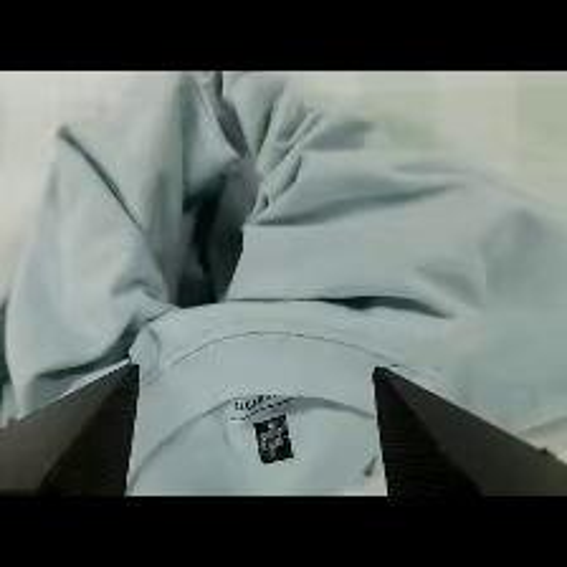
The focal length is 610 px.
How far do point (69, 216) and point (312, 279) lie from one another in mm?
120

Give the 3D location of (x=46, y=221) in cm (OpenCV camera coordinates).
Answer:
(-10.5, -3.5, 29.3)

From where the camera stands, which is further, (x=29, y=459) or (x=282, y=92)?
(x=282, y=92)

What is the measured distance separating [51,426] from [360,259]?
225mm

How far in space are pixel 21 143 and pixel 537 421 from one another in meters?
0.31

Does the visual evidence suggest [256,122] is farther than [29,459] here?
Yes

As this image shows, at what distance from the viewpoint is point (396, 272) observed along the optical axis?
29.3 cm

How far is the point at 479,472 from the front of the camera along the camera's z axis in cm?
7.6

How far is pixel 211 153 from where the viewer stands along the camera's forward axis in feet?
1.02

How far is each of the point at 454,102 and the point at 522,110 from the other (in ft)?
0.11

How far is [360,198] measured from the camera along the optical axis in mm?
303

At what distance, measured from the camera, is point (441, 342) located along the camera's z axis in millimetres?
292

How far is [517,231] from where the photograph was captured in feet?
0.98

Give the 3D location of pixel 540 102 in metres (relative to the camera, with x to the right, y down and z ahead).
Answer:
(0.142, -0.098, 0.312)

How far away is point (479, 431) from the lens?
88 mm

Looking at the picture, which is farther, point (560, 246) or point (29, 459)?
point (560, 246)

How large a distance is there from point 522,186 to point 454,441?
10.14 inches

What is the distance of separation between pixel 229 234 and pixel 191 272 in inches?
1.11

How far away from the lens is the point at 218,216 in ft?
1.05

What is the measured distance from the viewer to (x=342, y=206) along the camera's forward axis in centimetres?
30.3

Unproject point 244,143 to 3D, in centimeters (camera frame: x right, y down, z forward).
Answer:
(-1.1, -8.0, 32.4)
